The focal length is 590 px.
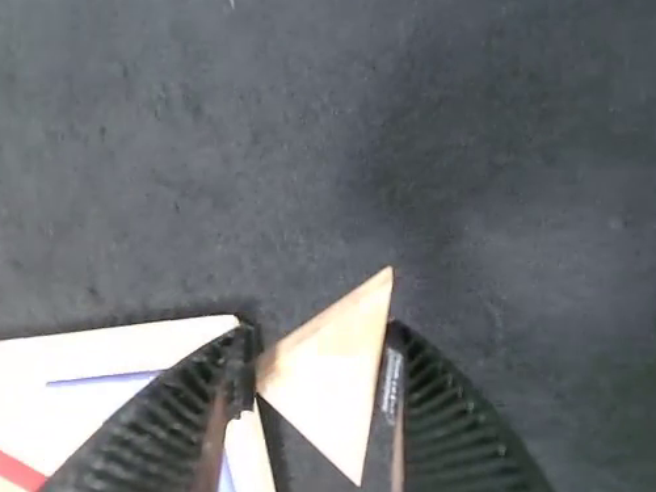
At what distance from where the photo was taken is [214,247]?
0.15 metres

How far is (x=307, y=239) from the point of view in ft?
0.50

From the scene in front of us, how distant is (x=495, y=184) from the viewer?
0.15 meters

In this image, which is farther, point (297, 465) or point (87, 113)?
point (297, 465)

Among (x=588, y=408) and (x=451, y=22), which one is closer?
(x=451, y=22)

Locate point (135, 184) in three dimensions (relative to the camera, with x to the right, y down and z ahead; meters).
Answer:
(-0.049, -0.016, 0.151)

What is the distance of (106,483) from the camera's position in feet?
0.27

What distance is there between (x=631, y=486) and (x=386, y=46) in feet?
0.48

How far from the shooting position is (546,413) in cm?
16.8

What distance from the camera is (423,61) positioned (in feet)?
0.45

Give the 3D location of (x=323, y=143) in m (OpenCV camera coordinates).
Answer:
(-0.001, -0.025, 0.145)

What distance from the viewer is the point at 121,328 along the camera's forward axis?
163 millimetres

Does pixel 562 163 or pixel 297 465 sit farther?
pixel 297 465

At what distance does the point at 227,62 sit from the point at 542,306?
0.10 metres

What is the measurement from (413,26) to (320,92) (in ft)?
0.08

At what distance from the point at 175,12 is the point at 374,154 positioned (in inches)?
2.19

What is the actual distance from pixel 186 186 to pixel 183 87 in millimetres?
24

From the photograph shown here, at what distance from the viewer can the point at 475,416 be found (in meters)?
0.10

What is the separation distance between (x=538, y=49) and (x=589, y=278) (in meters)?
0.06

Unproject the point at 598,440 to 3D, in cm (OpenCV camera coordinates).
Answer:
(7.9, 5.7, 17.1)

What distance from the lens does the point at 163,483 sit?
0.08 metres
